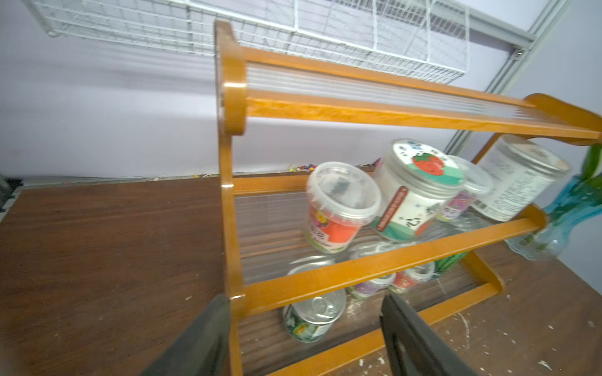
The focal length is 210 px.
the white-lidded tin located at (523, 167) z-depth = 281mm
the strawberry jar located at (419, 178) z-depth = 201mm
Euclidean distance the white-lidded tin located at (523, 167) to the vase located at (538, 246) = 367mm
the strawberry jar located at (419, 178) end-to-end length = 112mm
